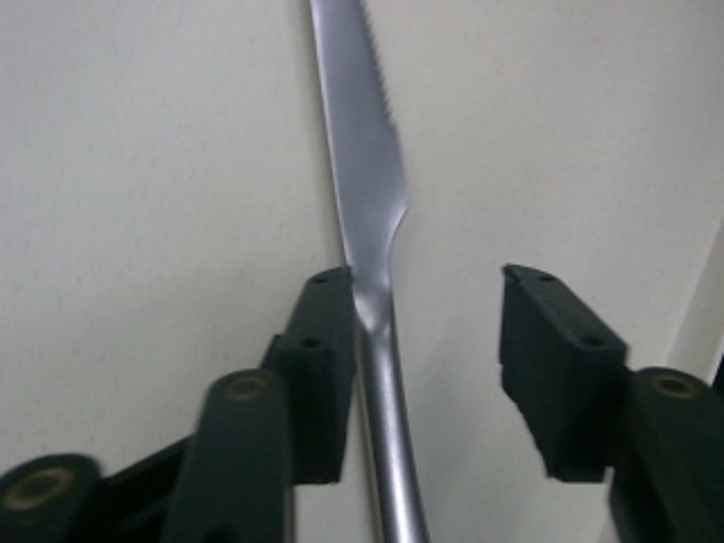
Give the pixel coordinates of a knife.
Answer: (369, 204)
